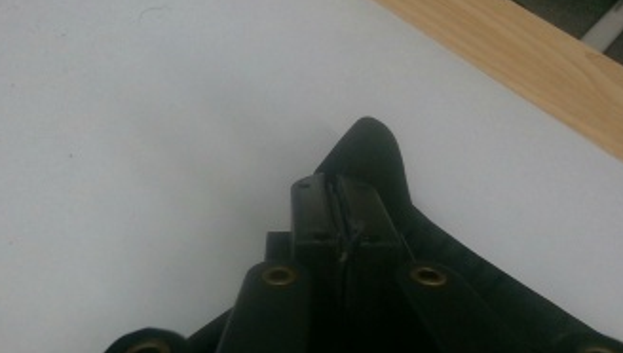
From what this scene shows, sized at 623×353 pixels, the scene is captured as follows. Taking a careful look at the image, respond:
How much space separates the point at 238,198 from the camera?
0.506 ft

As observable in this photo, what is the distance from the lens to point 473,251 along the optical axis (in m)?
0.15

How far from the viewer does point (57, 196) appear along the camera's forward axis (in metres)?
0.14

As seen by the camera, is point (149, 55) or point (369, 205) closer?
point (369, 205)

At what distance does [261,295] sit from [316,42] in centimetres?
16.0

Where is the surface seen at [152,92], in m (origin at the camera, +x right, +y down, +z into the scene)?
(-0.068, -0.036, 0.173)

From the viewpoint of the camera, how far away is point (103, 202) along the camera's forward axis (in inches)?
5.71

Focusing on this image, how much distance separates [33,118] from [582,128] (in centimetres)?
26.6

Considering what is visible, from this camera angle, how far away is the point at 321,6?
215 mm

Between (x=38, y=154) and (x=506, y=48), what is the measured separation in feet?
0.82

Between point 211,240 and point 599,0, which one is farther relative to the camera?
point 599,0

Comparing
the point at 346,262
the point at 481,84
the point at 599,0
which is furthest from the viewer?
the point at 599,0

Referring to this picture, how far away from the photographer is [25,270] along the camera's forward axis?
12.9cm

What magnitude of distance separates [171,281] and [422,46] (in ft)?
0.53

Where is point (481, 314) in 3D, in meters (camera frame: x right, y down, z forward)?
(0.026, 0.021, 0.064)

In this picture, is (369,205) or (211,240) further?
(211,240)

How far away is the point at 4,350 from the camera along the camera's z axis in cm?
11.6

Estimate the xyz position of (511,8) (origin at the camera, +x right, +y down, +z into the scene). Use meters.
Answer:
(0.127, -0.107, 0.273)

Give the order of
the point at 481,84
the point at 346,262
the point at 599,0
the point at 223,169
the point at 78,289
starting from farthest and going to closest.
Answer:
the point at 599,0
the point at 481,84
the point at 223,169
the point at 78,289
the point at 346,262

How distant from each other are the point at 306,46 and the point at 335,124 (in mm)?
47

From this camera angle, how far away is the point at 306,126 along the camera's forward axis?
0.578ft

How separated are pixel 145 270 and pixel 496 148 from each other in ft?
0.50

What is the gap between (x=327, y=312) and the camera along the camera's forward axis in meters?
0.08
